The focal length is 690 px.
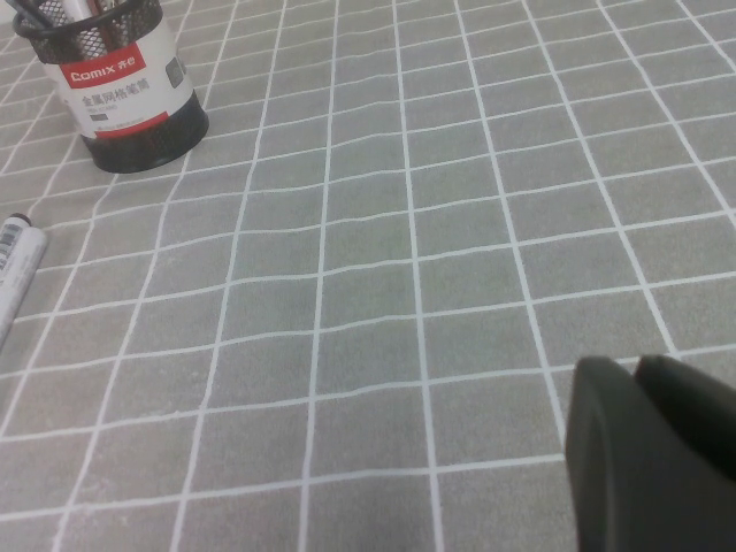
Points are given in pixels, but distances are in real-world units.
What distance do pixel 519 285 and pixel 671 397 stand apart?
21.0 cm

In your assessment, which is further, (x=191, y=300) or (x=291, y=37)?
(x=291, y=37)

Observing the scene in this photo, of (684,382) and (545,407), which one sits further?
(545,407)

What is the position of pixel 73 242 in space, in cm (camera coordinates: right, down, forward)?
(-16.5, -2.4, 40.5)

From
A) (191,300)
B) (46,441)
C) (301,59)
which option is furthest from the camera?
(301,59)

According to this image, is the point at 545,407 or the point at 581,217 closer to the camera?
the point at 545,407

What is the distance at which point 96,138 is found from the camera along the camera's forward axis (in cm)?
43.3

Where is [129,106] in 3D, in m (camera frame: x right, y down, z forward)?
(-0.137, -0.106, 0.419)

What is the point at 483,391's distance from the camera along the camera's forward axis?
0.27 metres

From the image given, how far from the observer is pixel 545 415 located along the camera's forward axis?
10.19 inches

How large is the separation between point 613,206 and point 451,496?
16.9 cm

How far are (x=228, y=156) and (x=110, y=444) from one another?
0.21 m

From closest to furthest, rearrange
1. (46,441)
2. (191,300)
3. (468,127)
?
(46,441) < (191,300) < (468,127)

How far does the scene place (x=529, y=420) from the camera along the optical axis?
0.848ft

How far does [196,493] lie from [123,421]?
5.6cm

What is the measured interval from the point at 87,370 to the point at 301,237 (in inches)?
4.81

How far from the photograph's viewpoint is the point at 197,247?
376mm

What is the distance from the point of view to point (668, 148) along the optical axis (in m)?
0.36

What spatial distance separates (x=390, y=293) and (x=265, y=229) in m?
0.09

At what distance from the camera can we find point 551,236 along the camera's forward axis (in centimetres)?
32.7

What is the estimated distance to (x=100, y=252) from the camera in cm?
39.2

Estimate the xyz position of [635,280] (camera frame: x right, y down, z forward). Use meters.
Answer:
(0.117, -0.002, 0.297)

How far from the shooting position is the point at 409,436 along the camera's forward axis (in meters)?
0.26
